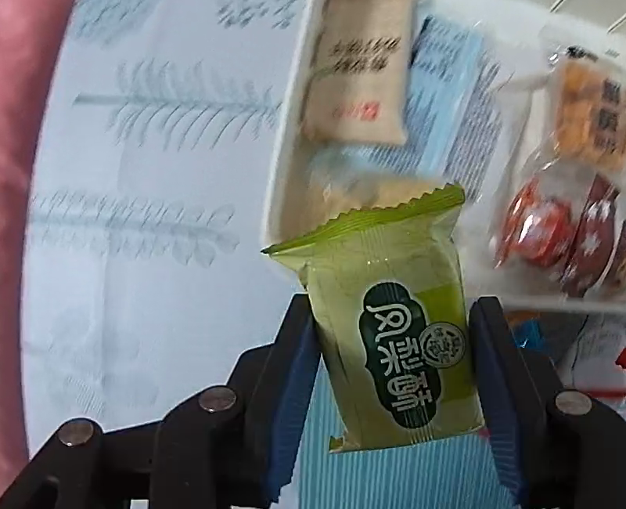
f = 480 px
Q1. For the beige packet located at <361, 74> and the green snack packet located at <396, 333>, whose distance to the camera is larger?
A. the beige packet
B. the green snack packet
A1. A

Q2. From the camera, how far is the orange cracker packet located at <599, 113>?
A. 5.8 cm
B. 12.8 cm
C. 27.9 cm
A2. C

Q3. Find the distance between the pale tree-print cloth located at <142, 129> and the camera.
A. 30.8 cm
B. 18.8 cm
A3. A

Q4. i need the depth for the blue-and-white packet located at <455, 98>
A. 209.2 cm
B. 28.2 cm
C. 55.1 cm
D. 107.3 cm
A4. B

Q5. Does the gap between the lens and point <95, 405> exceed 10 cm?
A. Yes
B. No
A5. A

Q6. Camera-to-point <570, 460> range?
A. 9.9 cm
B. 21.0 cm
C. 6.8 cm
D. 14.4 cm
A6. C

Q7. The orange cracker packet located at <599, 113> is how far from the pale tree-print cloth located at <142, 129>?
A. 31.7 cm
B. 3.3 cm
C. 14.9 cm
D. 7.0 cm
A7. A

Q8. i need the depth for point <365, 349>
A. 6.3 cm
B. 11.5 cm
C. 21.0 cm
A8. B

